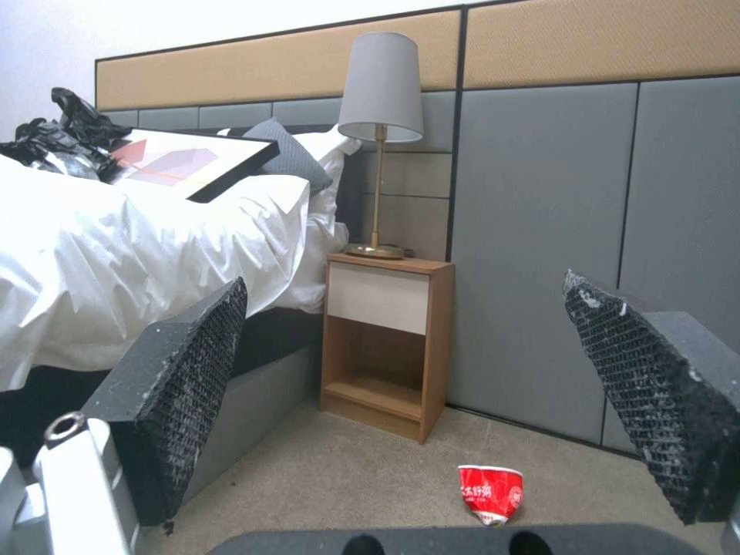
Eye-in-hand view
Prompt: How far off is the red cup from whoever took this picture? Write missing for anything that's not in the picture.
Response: 0.834 meters.

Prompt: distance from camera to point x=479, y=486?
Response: 0.844 meters, roughly.

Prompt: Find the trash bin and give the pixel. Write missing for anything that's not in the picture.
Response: missing

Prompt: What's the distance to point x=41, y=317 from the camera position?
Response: Maybe 0.500 meters.

